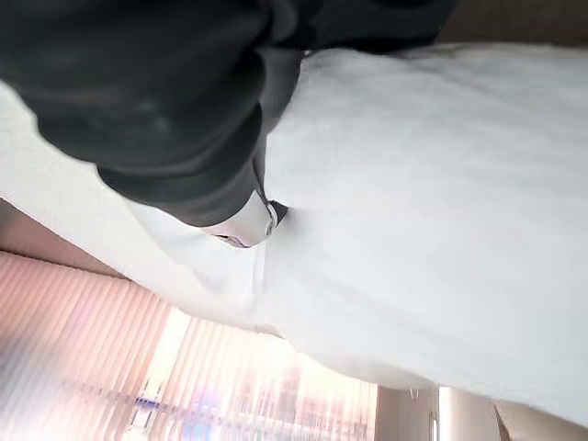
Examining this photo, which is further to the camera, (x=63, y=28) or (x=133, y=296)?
(x=133, y=296)

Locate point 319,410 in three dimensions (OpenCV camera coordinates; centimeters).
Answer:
(23.5, 105.8, 174.6)

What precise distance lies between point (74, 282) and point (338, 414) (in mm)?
1822

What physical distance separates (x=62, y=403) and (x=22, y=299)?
2.194 feet

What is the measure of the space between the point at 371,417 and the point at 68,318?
1930 millimetres

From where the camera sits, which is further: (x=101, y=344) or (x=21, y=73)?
(x=101, y=344)

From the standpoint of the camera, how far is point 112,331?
1754 millimetres

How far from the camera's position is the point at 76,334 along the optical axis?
1.726m

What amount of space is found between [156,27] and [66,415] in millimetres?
2139

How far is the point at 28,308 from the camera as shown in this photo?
68.66 inches

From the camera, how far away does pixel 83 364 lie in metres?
1.675

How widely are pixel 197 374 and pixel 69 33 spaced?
6.281 ft

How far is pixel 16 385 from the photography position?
159.6 cm

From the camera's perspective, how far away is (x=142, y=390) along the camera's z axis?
1.669 metres

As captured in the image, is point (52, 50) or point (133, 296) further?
point (133, 296)

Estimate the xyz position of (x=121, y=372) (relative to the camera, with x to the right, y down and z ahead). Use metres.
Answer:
(-0.919, 0.803, 1.686)

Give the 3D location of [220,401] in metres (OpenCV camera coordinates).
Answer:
(-0.351, 0.981, 1.700)

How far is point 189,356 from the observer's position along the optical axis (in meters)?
1.762

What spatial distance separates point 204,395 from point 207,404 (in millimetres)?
51

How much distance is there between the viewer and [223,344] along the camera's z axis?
1.809 metres

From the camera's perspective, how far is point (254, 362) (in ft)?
5.893
